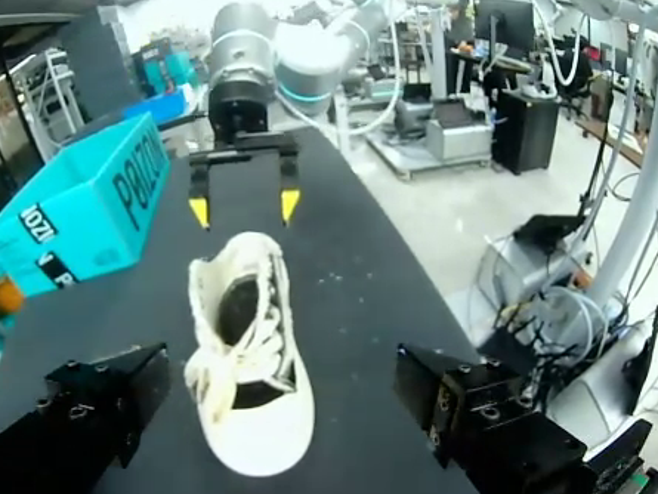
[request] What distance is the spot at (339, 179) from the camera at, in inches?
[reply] 21.7 in
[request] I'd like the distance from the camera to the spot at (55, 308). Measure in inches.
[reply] 14.1 in
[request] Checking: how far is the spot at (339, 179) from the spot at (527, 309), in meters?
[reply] 0.790 m
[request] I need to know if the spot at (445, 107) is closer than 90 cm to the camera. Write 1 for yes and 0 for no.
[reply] 0
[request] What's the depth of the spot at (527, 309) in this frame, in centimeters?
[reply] 87.3 cm
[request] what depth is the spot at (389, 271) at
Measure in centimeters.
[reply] 37.3 cm
